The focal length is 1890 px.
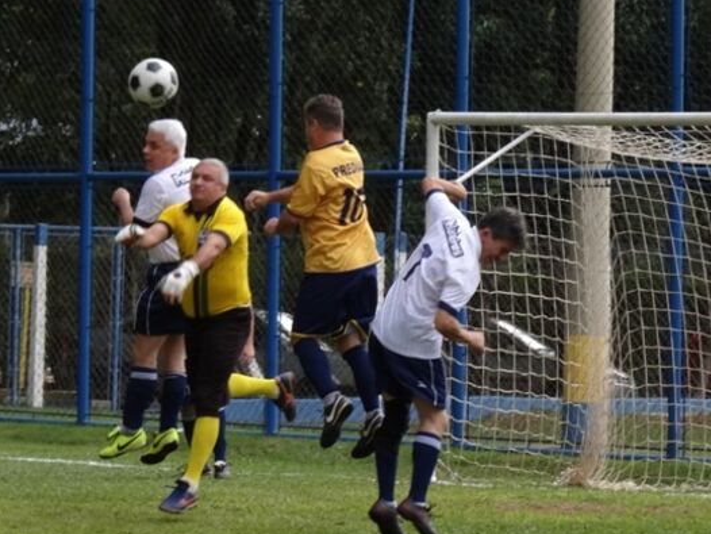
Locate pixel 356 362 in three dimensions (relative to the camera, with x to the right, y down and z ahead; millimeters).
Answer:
(4, 554, 10929)

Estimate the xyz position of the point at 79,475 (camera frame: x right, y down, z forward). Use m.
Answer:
(-1.77, 1.33, 12.16)

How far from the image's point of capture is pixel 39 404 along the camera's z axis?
63.5 feet

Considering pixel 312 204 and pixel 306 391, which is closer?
pixel 312 204

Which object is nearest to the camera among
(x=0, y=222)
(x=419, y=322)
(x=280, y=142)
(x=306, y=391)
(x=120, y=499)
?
(x=419, y=322)

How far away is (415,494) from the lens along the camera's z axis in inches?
350

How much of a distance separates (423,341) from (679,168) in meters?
4.52

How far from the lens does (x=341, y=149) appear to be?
10.7 metres

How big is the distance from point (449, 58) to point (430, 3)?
947 mm

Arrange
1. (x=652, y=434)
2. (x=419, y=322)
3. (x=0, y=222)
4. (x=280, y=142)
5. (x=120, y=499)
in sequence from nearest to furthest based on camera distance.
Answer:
(x=419, y=322) → (x=120, y=499) → (x=652, y=434) → (x=280, y=142) → (x=0, y=222)

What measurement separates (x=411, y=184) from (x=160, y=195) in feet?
17.7

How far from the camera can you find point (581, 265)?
12.5 m

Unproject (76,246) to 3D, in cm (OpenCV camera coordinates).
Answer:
(-314, -23, 2138)

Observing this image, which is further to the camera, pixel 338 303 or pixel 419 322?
pixel 338 303

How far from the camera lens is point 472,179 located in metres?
13.2

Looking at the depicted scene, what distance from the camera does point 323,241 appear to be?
1089 cm

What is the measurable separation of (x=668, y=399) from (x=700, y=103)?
8.14ft

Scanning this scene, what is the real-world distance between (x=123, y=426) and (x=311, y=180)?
195 centimetres

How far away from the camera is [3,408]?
677 inches

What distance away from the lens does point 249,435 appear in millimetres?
15008

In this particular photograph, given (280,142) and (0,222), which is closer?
(280,142)

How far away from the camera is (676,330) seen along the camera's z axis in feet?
41.5

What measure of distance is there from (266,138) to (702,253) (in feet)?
20.5
